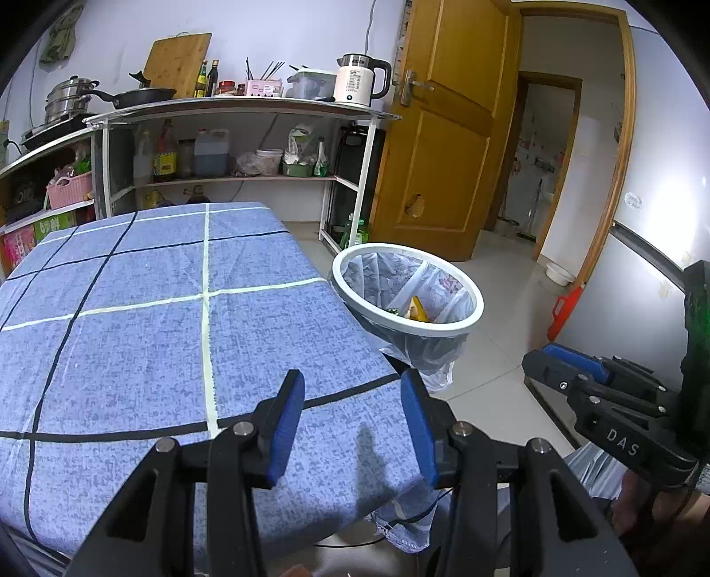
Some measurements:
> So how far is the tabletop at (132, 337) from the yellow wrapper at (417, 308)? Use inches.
16.8
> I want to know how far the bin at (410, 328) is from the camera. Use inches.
12.4
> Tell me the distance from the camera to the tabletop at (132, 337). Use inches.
7.4
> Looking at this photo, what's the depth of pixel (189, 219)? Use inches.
17.3
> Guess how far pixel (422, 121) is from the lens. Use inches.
39.5
